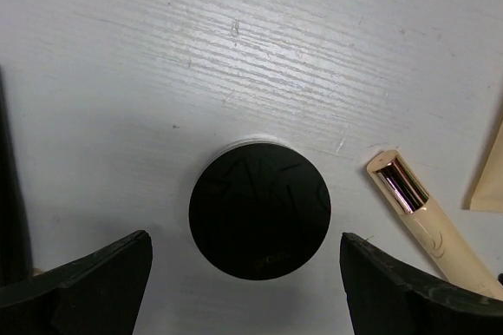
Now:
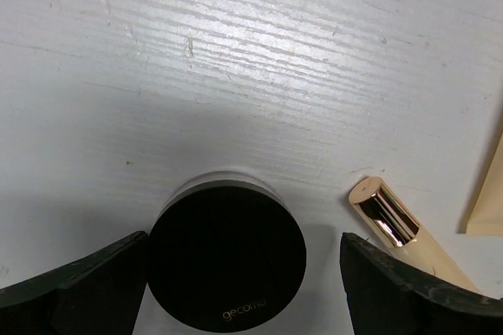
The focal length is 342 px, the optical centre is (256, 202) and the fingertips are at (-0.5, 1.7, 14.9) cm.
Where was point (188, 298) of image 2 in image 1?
[224, 245]
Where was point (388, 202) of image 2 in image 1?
[402, 171]
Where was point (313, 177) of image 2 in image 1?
[335, 149]
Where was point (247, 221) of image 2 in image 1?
[281, 176]
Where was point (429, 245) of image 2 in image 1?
[437, 214]
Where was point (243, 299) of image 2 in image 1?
[271, 250]
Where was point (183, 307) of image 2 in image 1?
[219, 254]
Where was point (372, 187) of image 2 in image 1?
[388, 158]
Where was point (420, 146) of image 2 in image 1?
[430, 126]
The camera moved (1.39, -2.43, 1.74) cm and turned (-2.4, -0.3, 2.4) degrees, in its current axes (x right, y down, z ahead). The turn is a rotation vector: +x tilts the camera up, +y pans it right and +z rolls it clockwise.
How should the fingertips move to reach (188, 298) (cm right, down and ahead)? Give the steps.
In image 1: (224, 245)
Lens distortion: small
Without the rotation = (224, 245) rotated by (2.4, 0.3, -2.4) degrees = (227, 232)
Shift in y = 232 - 298 = -66 px
Pixels from centre = 232 - 202 = 30 px
Depth = (focal length · move down - pixels from centre · move ahead) / shift = (342 · (-2.43) - 30 · 1.74) / (-66) = (-831.06 - 52.2) / (-66) = -883.26 / (-66) = 13.4 cm
Right of the camera = (x - centre x) · depth / focal length = (188 - 256) · 13.4 / 342 = -2.7 cm
Down from the camera = (y - centre y) · depth / focal length = (298 - 202) · 13.4 / 342 = 3.8 cm
Offset = (right, down, depth) - fingertips = (-2.7, 3.8, 13.4) - (-0.5, 1.7, 14.9) = (-2.2, 2.1, -1.5) cm
Would closing now pinch that exact spot? maybe
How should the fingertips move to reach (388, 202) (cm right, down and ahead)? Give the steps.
In image 1: (402, 171)
Lens distortion: small
Without the rotation = (402, 171) rotated by (2.4, 0.3, -2.4) degrees = (403, 150)
Shift in y = 150 - 202 = -52 px
Pixels from centre = 150 - 202 = -52 px
Depth = (focal length · move down - pixels from centre · move ahead) / shift = (342 · (-2.43) - (-52) · 1.74) / (-52) = (-831.06 - (-90.48)) / (-52) = -740.58 / (-52) = 14.2 cm
Right of the camera = (x - centre x) · depth / focal length = (388 - 256) · 14.2 / 342 = 5.5 cm
Down from the camera = (y - centre y) · depth / focal length = (202 - 202) · 14.2 / 342 = 0.0 cm
Offset = (right, down, depth) - fingertips = (5.5, 0.0, 14.2) - (-0.5, 1.7, 14.9) = (6.0, -1.7, -0.7) cm
Would closing now pinch that exact spot? no
